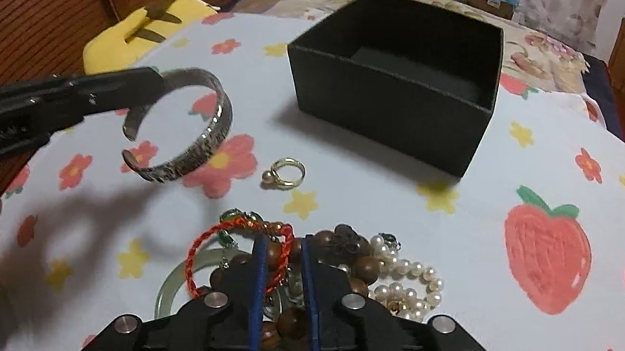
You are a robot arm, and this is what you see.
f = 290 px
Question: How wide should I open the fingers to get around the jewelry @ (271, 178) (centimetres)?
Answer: 2.2 cm

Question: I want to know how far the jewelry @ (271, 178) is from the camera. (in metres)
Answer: 0.180 m

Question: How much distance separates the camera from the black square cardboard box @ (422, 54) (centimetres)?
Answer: 23.1 cm

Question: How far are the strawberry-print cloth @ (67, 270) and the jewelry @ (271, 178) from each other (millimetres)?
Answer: 166 mm

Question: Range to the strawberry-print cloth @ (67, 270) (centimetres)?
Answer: 16.1 cm

